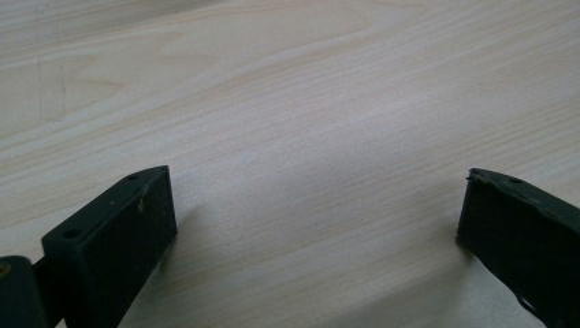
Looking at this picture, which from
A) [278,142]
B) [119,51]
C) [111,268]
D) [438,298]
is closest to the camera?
[111,268]

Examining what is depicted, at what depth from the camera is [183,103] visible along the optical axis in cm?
12.0

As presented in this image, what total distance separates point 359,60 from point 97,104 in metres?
0.111

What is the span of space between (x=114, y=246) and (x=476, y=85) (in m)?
0.140

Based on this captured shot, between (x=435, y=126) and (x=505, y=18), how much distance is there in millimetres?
78

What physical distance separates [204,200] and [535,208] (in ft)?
0.300

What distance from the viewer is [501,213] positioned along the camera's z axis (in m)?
0.073

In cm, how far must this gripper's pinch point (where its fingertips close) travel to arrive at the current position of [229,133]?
3.8

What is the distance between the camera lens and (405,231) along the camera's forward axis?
0.097 metres

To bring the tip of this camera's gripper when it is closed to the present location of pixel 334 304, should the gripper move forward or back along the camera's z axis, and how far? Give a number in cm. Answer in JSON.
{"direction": "back", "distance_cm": 2.6}

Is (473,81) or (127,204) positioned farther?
(473,81)

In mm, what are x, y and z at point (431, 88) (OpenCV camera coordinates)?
(59, -32, 123)

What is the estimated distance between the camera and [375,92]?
12.2 cm

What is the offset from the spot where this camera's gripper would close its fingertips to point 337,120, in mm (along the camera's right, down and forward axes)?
(9, -24, 2)

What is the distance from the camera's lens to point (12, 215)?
0.099 metres

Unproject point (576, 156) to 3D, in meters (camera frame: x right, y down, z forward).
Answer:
(0.105, -0.003, 0.108)

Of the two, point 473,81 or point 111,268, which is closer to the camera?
point 111,268

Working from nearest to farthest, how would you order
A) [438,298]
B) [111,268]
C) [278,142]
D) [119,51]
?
[111,268]
[438,298]
[278,142]
[119,51]

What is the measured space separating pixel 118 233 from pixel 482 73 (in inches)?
5.72

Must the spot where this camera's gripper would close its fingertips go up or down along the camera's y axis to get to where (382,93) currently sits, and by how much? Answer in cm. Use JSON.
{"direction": "up", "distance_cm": 3.6}

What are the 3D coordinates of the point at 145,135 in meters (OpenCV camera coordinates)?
(-0.055, -0.011, 0.114)

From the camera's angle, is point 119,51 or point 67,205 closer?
point 67,205

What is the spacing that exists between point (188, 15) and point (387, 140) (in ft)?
0.367

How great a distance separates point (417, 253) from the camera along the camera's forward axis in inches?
3.71

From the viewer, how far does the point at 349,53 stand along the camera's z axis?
132 mm

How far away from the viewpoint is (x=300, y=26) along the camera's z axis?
140mm

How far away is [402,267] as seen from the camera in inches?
3.63
